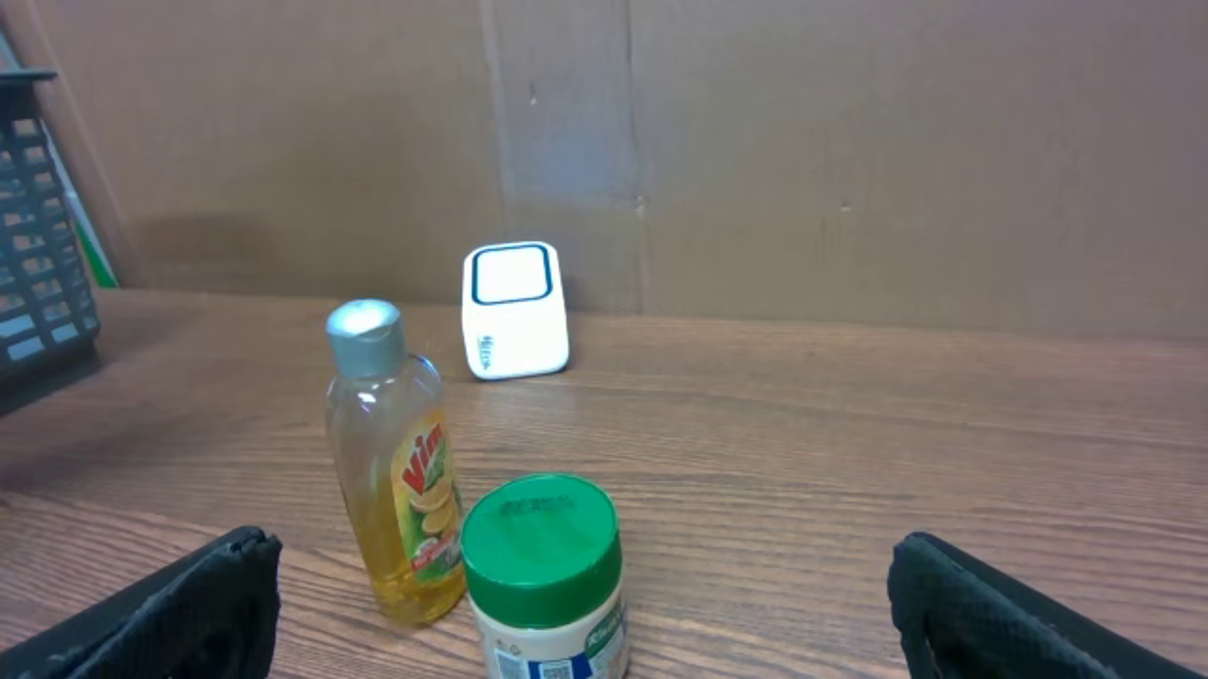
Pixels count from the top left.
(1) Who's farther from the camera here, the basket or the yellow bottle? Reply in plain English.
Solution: The basket, by depth.
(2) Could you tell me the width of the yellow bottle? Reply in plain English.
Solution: It's about 1.9 in across.
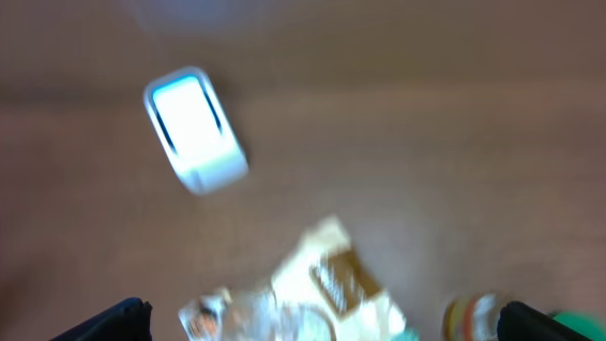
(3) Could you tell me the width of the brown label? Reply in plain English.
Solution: It's about 2.1 in across.
